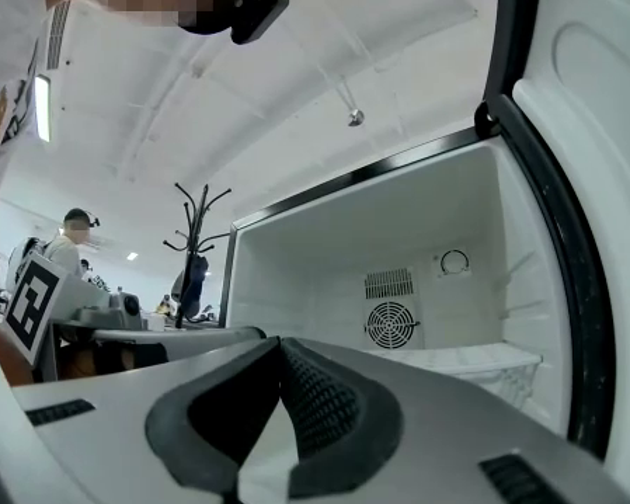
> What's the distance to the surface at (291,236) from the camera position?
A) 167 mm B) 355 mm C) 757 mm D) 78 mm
B
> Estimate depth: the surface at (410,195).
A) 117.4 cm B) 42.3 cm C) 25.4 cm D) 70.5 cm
C
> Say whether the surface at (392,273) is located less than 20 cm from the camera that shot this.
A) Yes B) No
B
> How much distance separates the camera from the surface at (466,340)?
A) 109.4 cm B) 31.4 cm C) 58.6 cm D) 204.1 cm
B
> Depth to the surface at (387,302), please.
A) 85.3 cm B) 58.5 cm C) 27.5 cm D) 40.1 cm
D
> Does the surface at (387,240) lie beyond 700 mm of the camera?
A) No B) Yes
A
